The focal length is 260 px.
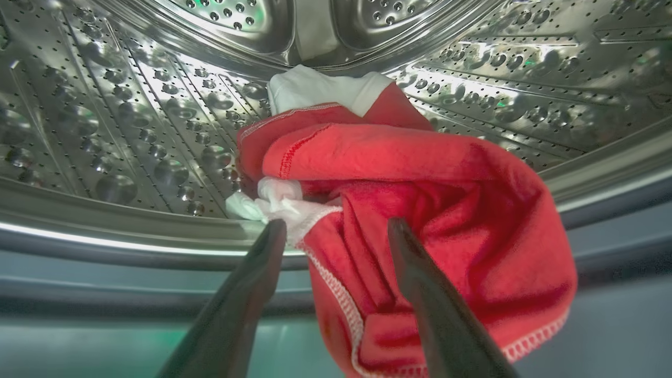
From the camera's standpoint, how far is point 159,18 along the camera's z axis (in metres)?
0.282

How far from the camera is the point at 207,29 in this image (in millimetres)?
307

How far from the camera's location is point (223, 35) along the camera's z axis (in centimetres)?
31.6

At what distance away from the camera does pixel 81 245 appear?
0.377 feet

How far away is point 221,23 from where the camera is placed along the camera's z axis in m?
0.306

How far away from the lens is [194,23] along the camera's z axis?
0.978 ft

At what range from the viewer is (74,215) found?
0.120 meters
